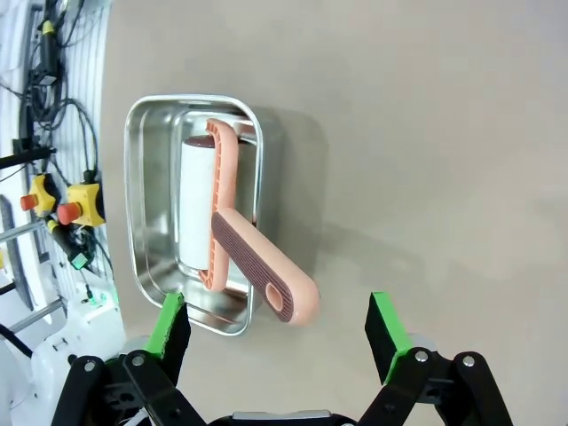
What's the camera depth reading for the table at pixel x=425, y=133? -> 20.3 cm
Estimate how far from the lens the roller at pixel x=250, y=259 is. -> 17.6 cm
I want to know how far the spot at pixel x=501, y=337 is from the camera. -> 21.3 cm
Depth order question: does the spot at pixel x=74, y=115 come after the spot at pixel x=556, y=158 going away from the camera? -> Yes
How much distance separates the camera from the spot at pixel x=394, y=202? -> 22.5 cm
